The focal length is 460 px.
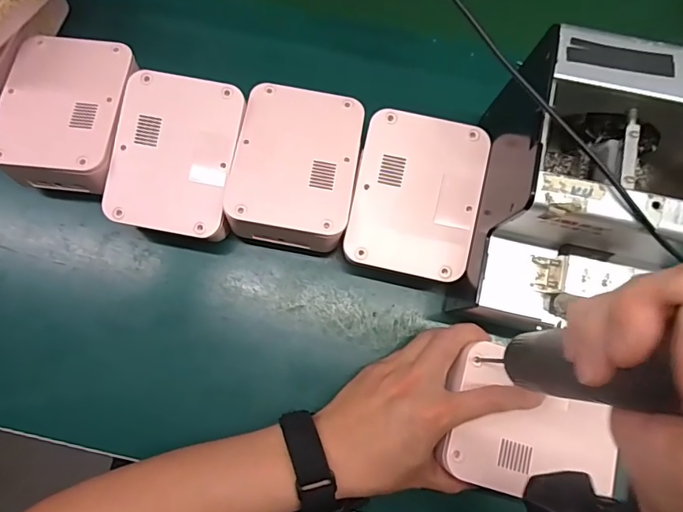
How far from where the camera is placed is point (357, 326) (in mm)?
401

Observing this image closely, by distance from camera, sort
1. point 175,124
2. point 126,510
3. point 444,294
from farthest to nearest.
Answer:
point 444,294 > point 175,124 > point 126,510

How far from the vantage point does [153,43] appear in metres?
0.450

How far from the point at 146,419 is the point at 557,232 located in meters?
0.358

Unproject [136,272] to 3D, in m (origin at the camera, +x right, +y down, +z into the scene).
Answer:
(-0.182, 0.014, 0.398)

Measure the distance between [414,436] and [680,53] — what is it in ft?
0.958

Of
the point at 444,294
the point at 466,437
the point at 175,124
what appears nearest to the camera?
the point at 466,437

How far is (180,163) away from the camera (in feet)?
1.195

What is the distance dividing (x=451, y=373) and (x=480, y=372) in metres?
0.021

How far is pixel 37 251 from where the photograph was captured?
391mm

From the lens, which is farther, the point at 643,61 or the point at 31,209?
the point at 31,209

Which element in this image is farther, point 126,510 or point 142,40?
point 142,40

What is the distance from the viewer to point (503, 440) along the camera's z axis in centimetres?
33.6

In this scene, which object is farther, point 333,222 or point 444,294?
point 444,294

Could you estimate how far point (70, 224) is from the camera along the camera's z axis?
0.401 m

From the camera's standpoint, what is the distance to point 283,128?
0.375 m

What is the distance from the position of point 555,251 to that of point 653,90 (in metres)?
0.114

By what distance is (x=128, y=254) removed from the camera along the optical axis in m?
0.398

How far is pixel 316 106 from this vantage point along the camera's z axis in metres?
0.386

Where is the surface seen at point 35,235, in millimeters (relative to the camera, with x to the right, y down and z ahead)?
(-273, -19, 394)

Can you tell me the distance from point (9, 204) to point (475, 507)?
18.66 inches

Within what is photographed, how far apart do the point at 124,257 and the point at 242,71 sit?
8.92 inches

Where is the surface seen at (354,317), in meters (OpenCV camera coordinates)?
(0.010, 0.054, 0.402)
